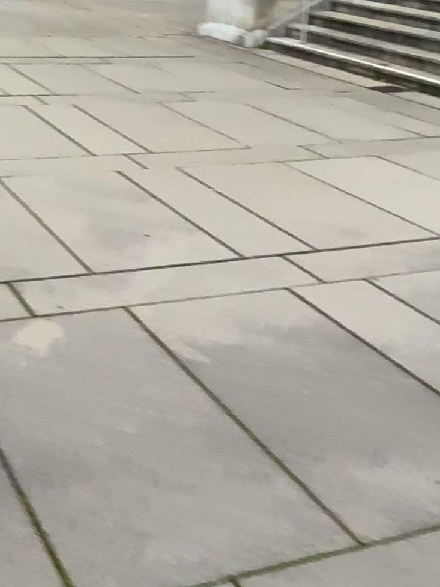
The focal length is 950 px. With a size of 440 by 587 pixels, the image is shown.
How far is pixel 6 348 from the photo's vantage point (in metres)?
3.35

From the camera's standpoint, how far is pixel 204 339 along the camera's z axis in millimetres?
3526

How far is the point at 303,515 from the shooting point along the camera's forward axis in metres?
2.50

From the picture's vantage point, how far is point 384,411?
3073 mm

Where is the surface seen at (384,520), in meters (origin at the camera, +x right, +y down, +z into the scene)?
(0.43, 0.60, 2.50)

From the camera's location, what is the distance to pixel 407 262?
4.47 metres

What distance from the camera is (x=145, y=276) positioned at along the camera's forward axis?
161 inches

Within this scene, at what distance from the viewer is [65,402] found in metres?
3.00

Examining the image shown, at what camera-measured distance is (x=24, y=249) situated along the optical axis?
4.31 metres

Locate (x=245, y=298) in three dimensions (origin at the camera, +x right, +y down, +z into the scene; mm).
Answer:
(102, 23, 3924)

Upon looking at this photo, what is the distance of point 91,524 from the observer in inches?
94.1
